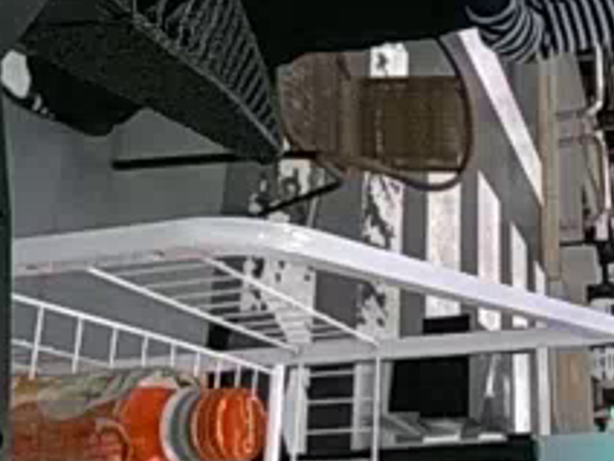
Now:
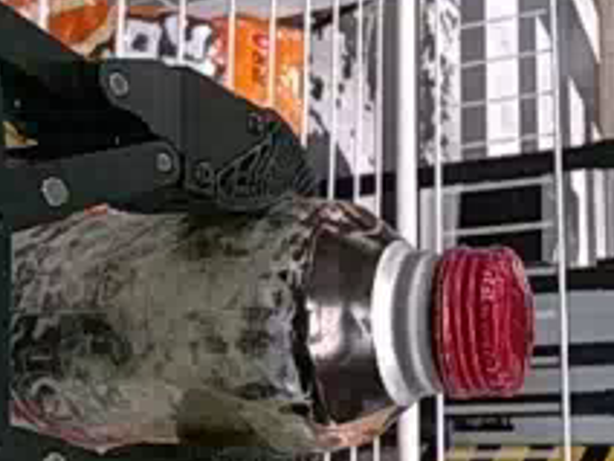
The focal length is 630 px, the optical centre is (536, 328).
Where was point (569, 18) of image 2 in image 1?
[511, 163]
